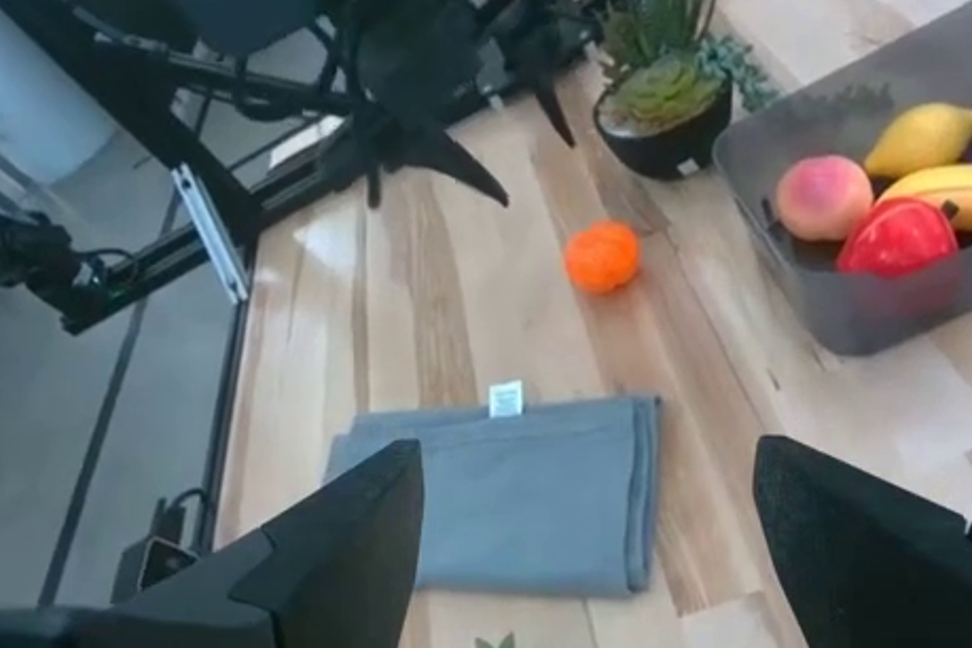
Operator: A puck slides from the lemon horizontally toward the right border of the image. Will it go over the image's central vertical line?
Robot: No.
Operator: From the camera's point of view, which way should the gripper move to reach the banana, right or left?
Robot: Right.
